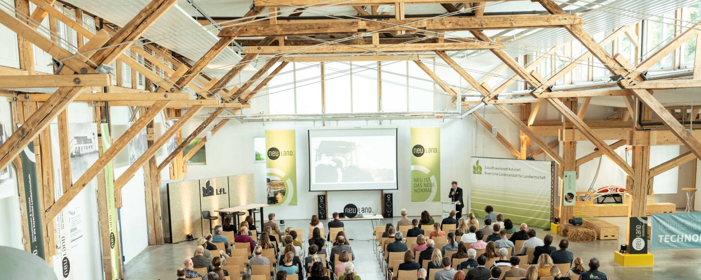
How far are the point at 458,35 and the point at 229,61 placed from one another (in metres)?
5.24

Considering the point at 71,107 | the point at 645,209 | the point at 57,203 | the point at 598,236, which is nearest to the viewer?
the point at 57,203

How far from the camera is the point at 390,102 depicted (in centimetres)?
1467

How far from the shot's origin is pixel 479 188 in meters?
14.0

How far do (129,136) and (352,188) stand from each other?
7.30 meters

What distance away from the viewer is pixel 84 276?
8445mm

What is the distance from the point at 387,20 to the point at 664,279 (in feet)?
21.9

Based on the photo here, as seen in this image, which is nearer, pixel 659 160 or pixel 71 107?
pixel 71 107

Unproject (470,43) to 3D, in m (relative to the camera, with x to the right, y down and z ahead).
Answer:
(2.08, -1.69, 8.56)

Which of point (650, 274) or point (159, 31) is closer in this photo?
point (159, 31)

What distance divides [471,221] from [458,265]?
8.64ft

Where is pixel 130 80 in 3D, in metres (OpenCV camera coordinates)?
(-4.62, -1.25, 10.35)

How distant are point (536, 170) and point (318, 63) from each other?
6635 mm

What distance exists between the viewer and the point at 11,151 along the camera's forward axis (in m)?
4.84

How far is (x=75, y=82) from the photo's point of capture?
4.41 m

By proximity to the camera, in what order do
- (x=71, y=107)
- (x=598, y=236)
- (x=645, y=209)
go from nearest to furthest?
1. (x=71, y=107)
2. (x=645, y=209)
3. (x=598, y=236)

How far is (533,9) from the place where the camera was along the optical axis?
952 cm

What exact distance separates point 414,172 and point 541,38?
6104 mm

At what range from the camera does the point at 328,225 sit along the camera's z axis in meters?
9.85

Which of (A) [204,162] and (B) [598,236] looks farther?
(A) [204,162]

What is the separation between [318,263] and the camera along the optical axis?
6531 mm

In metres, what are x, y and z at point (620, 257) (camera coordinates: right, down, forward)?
(5.24, 2.28, 9.55)

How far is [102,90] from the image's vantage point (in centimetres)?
828
